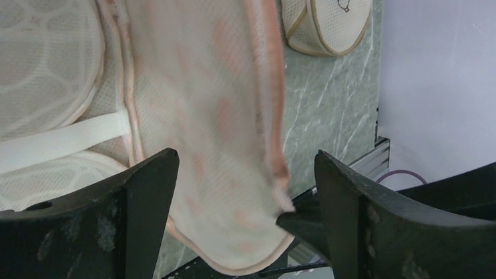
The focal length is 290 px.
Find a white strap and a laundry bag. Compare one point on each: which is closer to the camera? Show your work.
White strap: pixel (13, 155), depth ≈ 20.3 cm
Laundry bag: pixel (129, 58), depth ≈ 22.7 cm
Depths: 20.3 < 22.7
Closer: white strap
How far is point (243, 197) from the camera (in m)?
0.185
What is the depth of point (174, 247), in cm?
33.3
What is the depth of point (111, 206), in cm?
8.2
